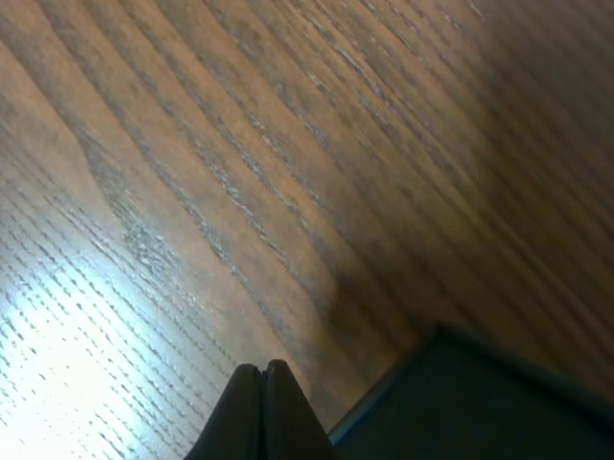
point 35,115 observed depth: 14 cm
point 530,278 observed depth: 16 cm
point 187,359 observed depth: 14 cm
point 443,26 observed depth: 15 cm
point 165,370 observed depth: 14 cm
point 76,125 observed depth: 14 cm
